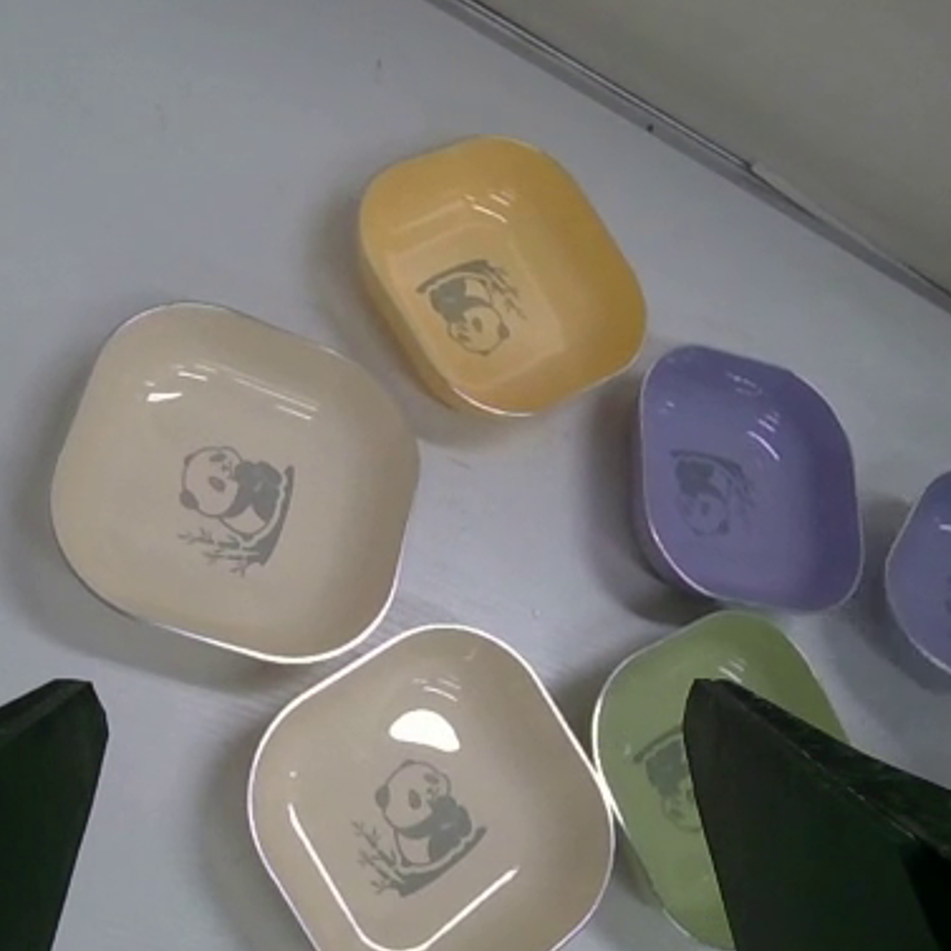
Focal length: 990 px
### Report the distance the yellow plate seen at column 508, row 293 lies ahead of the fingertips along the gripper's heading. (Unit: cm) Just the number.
36.9

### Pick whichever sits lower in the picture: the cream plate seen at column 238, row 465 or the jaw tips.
the jaw tips

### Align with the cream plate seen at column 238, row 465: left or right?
left

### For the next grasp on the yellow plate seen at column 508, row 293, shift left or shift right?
right

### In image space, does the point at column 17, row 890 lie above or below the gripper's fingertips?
below

